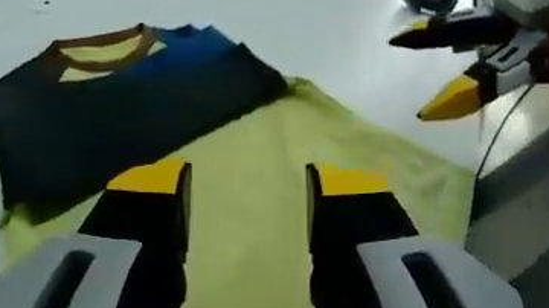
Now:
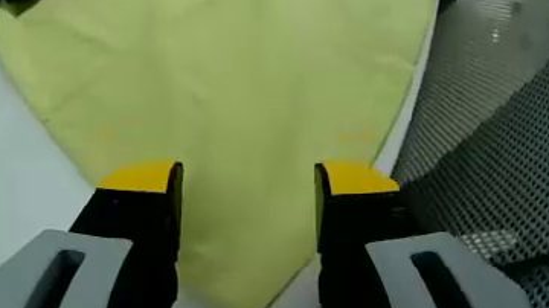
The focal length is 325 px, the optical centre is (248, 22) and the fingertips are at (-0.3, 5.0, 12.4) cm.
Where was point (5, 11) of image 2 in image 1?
[19, 220]
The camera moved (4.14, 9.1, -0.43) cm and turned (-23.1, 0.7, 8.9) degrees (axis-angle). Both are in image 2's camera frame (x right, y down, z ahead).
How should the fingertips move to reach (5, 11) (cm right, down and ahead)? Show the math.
Match in image 1: (19, 220)
Lens distortion: too large to triangulate
Depth ≈ 18.5 cm
Right of the camera ≈ -17.5 cm
Down from the camera ≈ -0.8 cm
From the fingertips = (right, down, depth) − fingertips = (-17.5, -0.8, 18.5) − (-0.3, 5.0, 12.4) = (-17.2, -5.8, 6.1) cm
Between the fingers? no
